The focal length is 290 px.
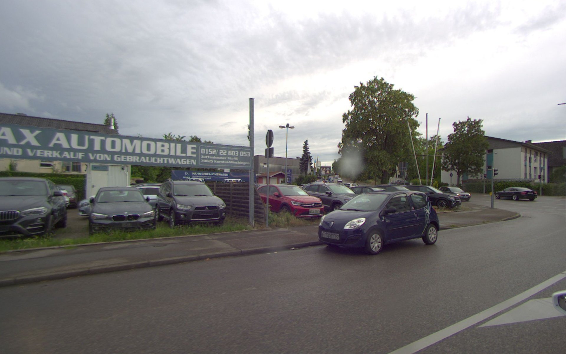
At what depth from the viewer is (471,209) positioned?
18.2 metres

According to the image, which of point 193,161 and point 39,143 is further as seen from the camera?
point 193,161

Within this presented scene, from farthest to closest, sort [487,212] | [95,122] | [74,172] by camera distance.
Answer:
[95,122], [74,172], [487,212]

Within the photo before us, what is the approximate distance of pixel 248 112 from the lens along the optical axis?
34.3 feet

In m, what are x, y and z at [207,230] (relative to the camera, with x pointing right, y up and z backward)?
(-2.45, -1.56, -9.13)

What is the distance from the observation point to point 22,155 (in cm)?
703

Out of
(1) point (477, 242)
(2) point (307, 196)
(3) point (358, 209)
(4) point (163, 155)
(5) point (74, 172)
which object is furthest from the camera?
(5) point (74, 172)

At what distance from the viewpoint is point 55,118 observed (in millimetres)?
34147

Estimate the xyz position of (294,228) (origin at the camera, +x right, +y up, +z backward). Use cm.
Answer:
(33, -159, -968)

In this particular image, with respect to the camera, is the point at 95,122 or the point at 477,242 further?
the point at 95,122

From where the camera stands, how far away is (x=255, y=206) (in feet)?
35.7

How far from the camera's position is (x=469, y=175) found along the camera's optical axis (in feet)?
181

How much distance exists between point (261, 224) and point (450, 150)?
49.4m

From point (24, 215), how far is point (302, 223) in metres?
8.04

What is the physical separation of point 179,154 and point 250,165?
8.23 feet

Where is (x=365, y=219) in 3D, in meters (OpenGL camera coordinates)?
(1.87, -0.91, -6.75)

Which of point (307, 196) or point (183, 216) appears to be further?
point (307, 196)

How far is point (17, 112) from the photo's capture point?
108 feet

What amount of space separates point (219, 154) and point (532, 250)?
892cm

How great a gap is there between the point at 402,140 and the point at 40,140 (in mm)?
37588

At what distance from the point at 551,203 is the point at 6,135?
32389 millimetres

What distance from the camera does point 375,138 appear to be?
133 ft

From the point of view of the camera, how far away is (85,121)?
118ft
